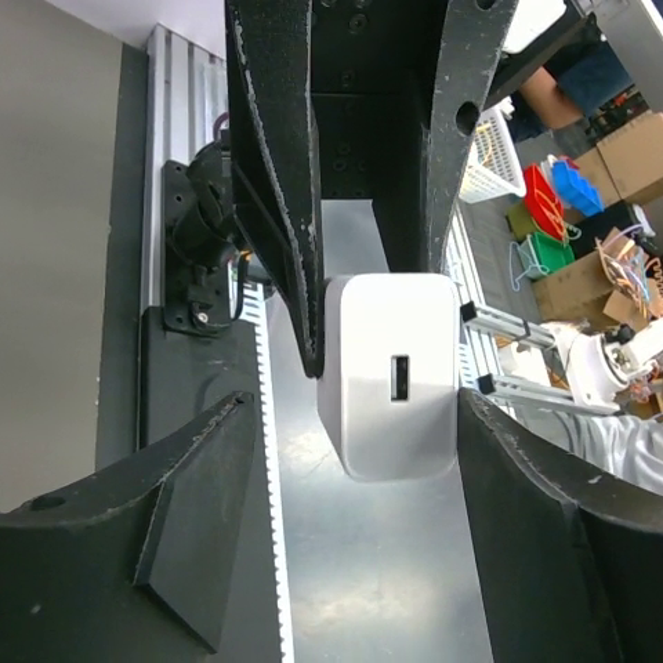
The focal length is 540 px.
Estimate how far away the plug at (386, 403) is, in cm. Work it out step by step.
True size ≈ 5.3 cm
Edges: (384, 480), (390, 274)
Size in pixels = √((390 − 384)² + (480 − 274)²) = 206 px
Distance = focal length × true size / size in pixels = 540 × 5.3 / 206 = 13.9 cm
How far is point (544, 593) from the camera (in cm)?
7.5
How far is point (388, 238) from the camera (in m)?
0.203
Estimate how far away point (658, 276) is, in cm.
362.7
